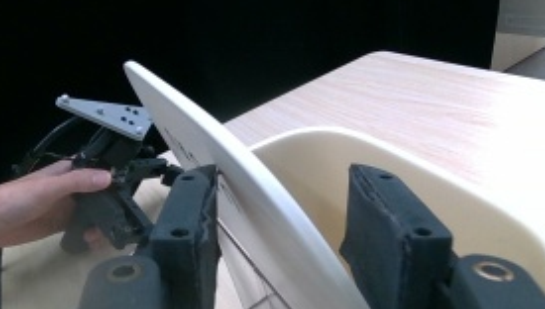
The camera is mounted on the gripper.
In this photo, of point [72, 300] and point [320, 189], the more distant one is point [72, 300].
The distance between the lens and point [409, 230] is 7.7 cm.
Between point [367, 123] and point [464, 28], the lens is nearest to point [367, 123].
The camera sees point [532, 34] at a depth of 160.2 cm.
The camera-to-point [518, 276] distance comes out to 7.0 cm.
